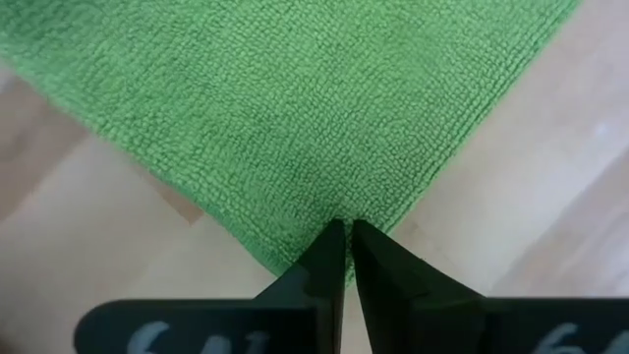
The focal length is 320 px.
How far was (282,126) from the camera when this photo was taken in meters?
0.100

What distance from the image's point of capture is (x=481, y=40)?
4.01 inches

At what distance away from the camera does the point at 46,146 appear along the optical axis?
9.9 cm

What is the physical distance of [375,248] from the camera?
83mm

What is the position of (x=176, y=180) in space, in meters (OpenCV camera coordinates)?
(-0.044, 0.000, 0.098)

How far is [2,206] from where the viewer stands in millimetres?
101

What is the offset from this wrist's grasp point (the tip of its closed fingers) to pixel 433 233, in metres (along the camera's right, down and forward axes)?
(0.030, -0.001, 0.000)

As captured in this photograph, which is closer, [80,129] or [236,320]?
[236,320]

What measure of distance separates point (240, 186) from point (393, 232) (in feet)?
0.175

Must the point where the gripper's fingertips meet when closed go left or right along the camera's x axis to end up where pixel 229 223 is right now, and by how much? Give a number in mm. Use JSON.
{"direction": "left", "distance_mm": 38}

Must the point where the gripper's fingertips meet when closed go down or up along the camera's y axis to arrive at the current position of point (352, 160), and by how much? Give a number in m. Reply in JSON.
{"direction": "up", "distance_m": 0.025}

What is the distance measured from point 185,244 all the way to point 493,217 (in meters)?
0.106

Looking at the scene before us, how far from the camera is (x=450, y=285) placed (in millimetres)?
63

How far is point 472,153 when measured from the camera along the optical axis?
0.107 metres

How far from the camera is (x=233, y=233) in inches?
4.05

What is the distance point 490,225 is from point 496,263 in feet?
0.047

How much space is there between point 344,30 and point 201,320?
9.1cm

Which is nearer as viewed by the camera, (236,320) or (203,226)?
(236,320)

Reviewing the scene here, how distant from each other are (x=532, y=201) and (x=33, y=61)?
16.3 cm

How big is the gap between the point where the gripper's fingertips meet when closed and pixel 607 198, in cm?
9.3

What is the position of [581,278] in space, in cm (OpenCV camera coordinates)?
(9.7, 3.6, 11.5)

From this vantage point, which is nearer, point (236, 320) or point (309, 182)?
point (236, 320)

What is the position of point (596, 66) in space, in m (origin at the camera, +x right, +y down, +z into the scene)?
(0.092, -0.037, 0.104)

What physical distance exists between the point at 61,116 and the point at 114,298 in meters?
0.062

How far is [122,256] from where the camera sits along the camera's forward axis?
0.105 m
